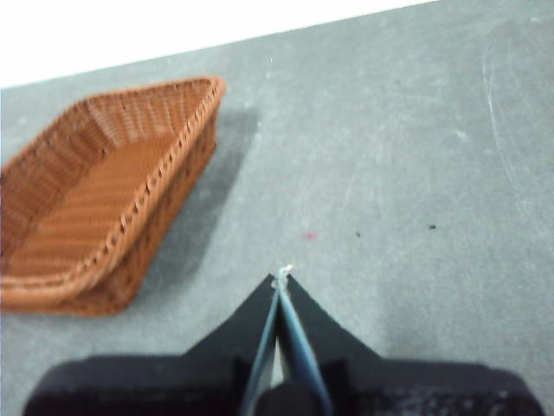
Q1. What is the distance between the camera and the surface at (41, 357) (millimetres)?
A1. About 267 mm

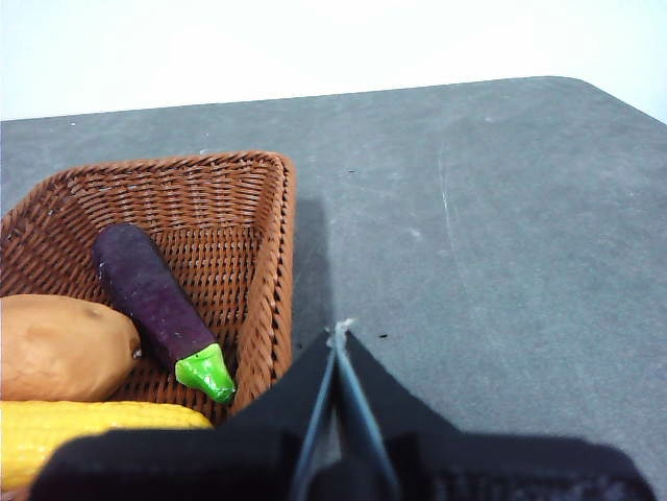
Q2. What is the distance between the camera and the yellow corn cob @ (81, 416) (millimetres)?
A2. About 195 mm

